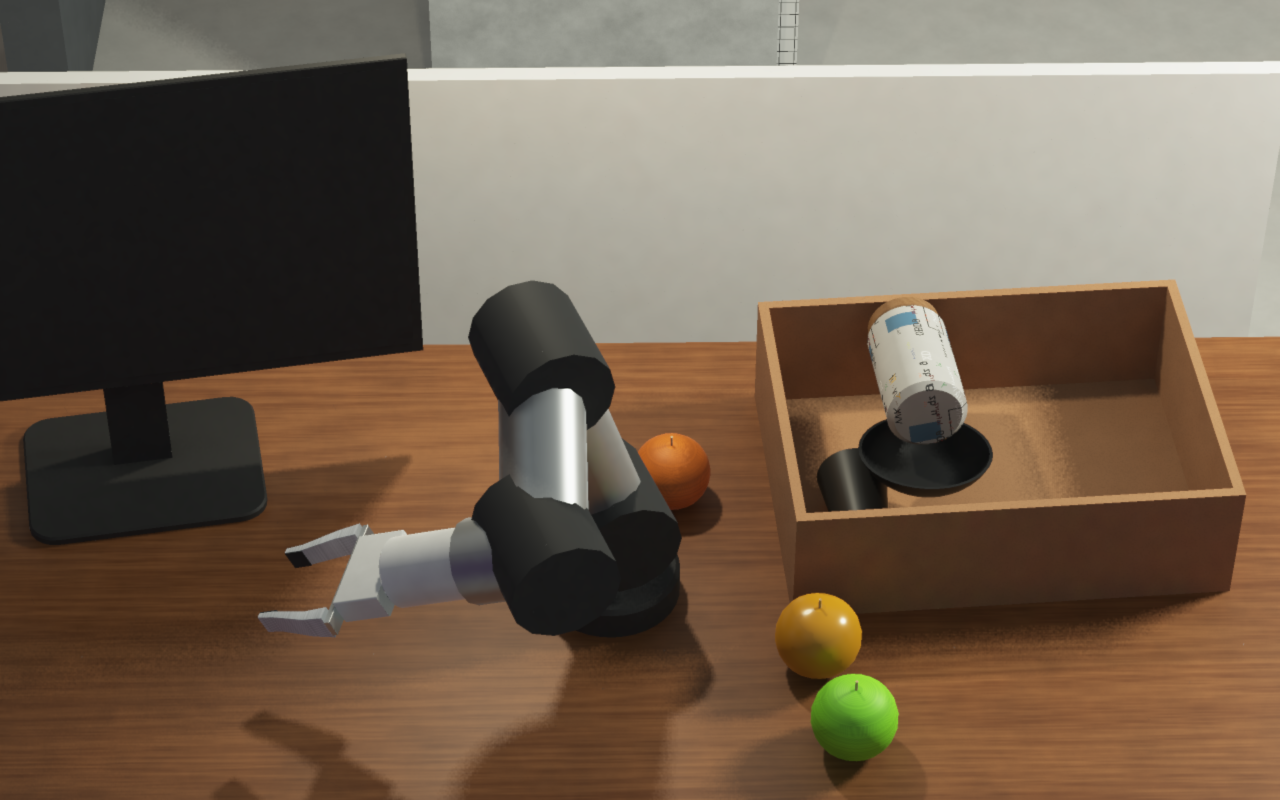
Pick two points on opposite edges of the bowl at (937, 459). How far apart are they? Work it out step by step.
Real size ≈ 12.0 cm
Endpoints: (860, 456), (991, 462)
Size in the image = √((991 - 860)² + (462 - 456)²) = 131 px
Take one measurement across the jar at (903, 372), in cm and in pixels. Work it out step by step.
Real size ≈ 7.2 cm
Endpoints: (877, 380), (954, 360)
Size in the image = √((954 - 877)² + (380 - 360)²) = 80 px
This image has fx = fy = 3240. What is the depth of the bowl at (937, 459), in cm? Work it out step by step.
Depth = focal length · real size / size in the image = 3240 · 12.0 / 131 = 296.8 cm
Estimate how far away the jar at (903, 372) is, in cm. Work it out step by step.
Depth = focal length · real size / size in the image = 3240 · 7.2 / 80 = 291.6 cm
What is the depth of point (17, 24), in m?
4.568
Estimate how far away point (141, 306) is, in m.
2.918
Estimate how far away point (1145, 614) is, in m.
2.918
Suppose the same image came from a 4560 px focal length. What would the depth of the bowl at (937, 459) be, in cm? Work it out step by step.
Depth = focal length · real size / size in the image = 4560 · 12.0 / 131 = 417.7 cm
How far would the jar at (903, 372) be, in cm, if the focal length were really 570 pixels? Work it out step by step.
Depth = focal length · real size / size in the image = 570 · 7.2 / 80 = 51.3 cm
